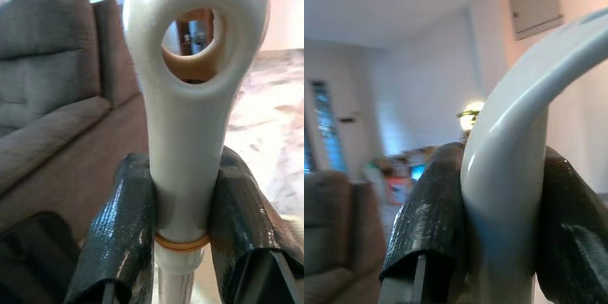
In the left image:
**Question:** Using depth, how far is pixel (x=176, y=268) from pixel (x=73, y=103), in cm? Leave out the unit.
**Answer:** 87

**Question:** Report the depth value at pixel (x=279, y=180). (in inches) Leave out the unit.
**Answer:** 43

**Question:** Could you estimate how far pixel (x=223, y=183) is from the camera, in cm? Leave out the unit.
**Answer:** 8

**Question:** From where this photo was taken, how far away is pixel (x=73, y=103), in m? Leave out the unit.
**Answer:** 0.90

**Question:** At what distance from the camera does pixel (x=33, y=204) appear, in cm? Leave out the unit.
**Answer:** 80

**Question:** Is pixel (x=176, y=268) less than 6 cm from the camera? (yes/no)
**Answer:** No.

